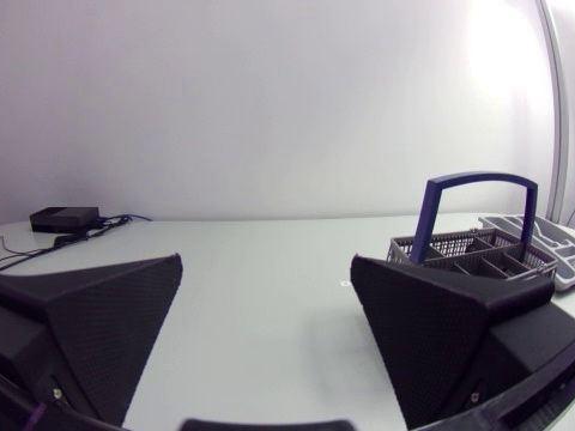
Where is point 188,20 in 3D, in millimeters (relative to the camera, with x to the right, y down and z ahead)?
(-282, -569, 608)

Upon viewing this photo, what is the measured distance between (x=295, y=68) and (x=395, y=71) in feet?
1.060

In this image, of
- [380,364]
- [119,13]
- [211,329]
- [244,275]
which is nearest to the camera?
[380,364]

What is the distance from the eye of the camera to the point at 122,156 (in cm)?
71.2

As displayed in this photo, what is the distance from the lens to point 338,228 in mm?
733

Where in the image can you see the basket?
[440, 252]

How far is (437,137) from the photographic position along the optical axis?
79.3 cm

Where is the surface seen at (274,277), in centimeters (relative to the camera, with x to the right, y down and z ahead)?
(-2.2, 11.1, 48.0)

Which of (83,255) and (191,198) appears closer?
(83,255)

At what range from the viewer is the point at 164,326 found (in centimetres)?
32.7

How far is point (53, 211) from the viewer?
63.1 cm

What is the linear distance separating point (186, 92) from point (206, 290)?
0.559 meters

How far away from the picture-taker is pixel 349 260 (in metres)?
0.544

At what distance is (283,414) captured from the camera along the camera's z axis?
0.210 m

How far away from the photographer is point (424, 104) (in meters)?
0.756

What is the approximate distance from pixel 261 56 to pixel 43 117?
80.5 cm

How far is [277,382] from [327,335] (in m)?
0.101
